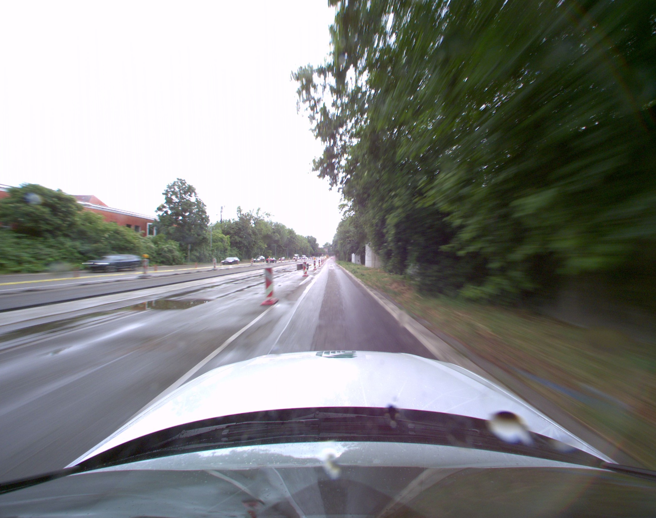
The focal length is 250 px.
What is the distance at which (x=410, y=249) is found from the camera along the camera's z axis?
8453 millimetres

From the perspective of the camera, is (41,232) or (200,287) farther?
(41,232)

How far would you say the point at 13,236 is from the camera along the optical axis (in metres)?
22.1

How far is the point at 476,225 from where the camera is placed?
5952mm

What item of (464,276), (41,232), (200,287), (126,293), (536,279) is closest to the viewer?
(536,279)

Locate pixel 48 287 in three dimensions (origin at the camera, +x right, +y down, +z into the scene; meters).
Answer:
(-13.19, 1.39, 11.41)

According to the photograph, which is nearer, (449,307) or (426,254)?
(449,307)

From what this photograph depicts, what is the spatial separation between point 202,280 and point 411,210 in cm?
1485

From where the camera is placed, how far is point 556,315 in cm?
581

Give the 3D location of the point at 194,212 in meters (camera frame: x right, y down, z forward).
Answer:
(-24.28, -7.82, 43.23)

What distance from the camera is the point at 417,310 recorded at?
6.29 meters

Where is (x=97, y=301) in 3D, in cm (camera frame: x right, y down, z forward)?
(-845, 155, 883)

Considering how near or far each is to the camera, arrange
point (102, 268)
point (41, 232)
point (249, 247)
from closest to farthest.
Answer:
point (102, 268) → point (41, 232) → point (249, 247)

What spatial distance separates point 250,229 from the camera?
208 feet

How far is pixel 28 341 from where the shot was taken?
449 cm

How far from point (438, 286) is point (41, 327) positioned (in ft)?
34.5

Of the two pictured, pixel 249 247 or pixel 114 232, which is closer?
pixel 114 232

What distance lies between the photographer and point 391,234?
331 inches

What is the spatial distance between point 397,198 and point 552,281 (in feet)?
17.4

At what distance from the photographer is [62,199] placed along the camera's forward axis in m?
24.8

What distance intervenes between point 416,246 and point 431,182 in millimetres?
3955

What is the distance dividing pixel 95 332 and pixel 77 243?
95.6 feet

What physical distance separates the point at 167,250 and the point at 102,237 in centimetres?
936
